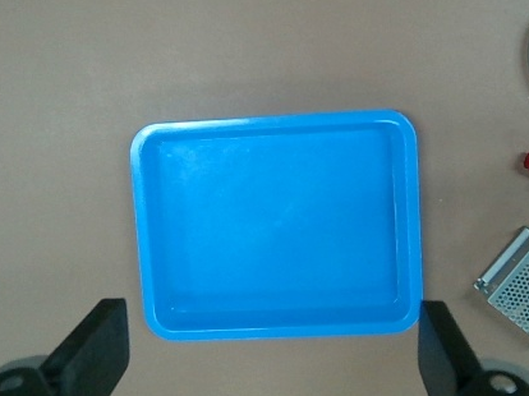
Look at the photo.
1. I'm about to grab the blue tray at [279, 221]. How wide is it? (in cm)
33.3 cm
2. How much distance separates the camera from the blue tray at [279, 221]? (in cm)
60.6 cm
